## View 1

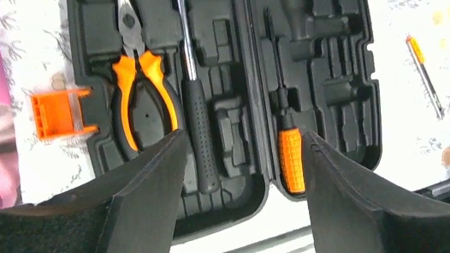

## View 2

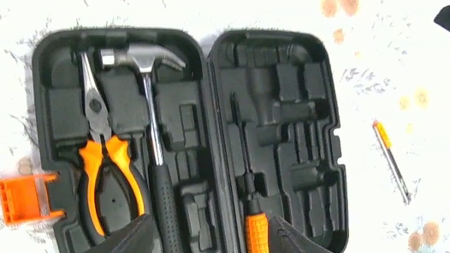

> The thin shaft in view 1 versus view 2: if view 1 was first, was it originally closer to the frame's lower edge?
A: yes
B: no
B
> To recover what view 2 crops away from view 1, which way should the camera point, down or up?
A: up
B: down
B
